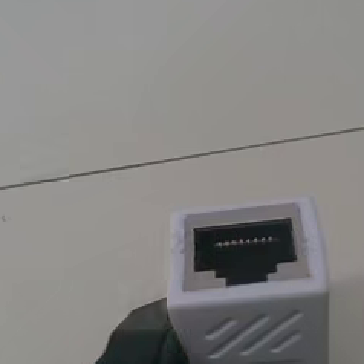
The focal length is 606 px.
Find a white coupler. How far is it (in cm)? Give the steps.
Position in the image: (245, 317)
Edge pixels: (172, 327), (328, 311)
Size in pixels = √((328 − 172)² + (327 − 311)²) = 157 px
True size ≈ 2.0 cm
Distance from the camera = focal length × true size ÷ size in pixels = 606 × 2.0 ÷ 157 = 7.7 cm
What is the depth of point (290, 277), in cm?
7.9
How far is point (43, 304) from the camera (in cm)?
10.9
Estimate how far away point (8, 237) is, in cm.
12.2
